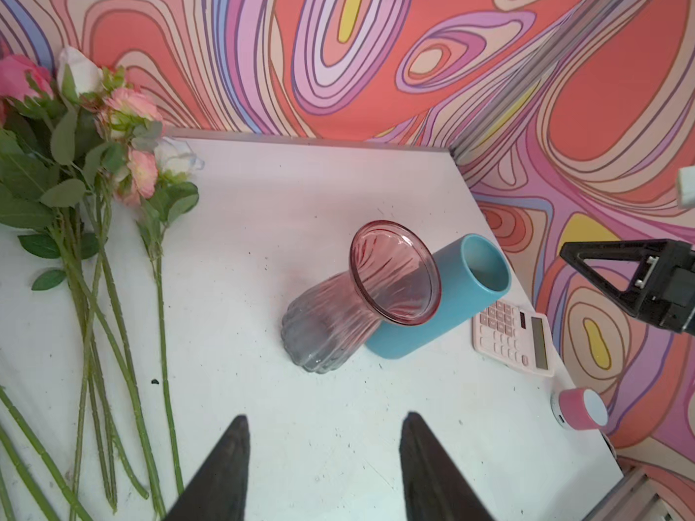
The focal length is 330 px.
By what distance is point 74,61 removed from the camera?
367 mm

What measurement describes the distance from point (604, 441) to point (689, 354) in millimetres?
199

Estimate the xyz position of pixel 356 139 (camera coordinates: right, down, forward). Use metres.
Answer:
(0.018, -0.260, 0.749)

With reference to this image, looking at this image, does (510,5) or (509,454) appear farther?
(510,5)

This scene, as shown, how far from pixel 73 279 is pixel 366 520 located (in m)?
0.43

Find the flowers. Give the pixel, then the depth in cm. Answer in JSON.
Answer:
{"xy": [64, 193], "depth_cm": 31.9}

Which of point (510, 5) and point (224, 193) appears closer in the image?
point (224, 193)

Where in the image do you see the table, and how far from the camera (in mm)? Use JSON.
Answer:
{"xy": [307, 187], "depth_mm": 597}

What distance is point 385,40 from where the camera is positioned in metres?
0.57

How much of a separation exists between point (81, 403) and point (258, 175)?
38.1 cm

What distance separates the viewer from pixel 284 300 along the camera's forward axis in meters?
0.48

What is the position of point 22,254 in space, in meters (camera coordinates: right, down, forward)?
(-0.372, -0.006, 0.347)

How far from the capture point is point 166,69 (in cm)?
45.7

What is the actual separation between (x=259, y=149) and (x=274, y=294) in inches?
10.41

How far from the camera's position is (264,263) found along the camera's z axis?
48.8cm

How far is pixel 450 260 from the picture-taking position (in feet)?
1.25

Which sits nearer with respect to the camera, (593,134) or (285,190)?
(285,190)

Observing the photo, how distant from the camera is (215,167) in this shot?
1.714ft

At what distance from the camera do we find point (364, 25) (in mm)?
533
